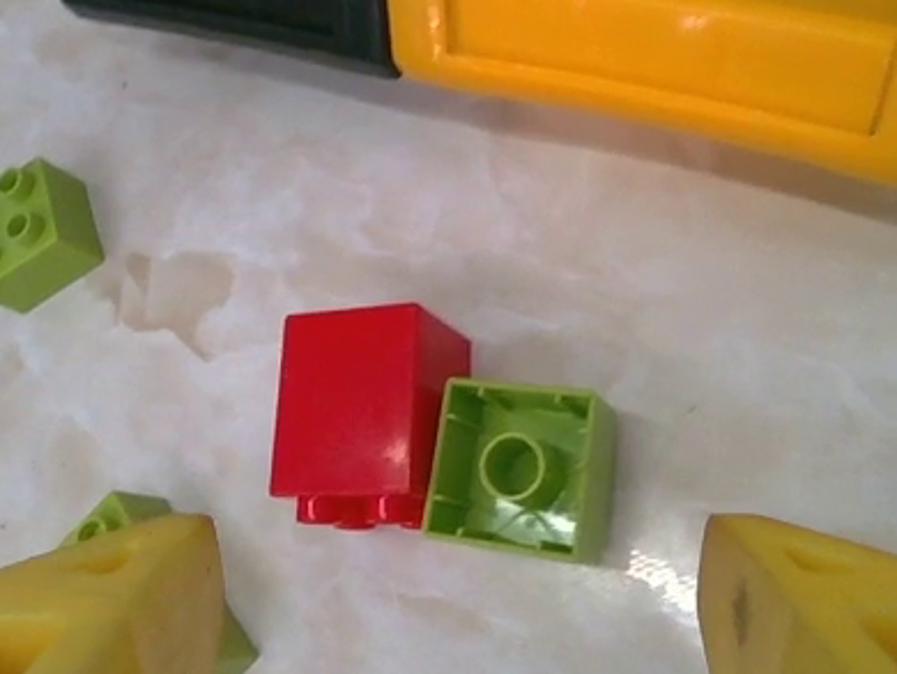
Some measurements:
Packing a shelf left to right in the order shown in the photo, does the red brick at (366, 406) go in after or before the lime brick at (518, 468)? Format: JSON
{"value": "before"}

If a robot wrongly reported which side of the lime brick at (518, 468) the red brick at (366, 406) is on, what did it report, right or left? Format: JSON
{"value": "right"}

